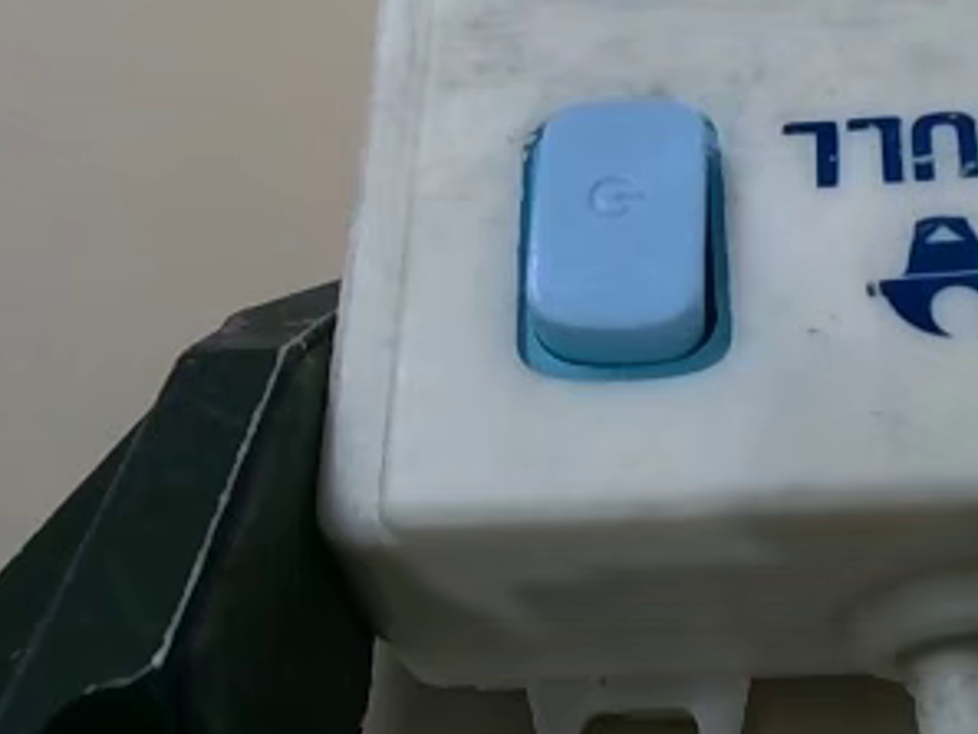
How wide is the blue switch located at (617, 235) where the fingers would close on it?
1.2 cm.
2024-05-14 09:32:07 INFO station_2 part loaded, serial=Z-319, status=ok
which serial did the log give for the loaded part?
The log gives the serial as Z-319.
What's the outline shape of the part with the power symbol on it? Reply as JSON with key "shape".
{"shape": "rounded rectangle"}
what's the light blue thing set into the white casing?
a power switch
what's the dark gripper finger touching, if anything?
looks like the side of the white casing
